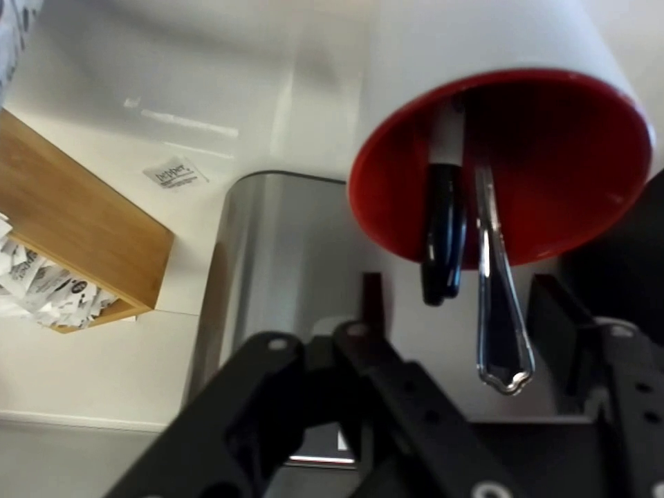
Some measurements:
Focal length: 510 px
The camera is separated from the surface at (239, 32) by 9 inches.
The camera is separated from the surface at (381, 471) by 3 inches.
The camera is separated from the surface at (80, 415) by 17 inches.
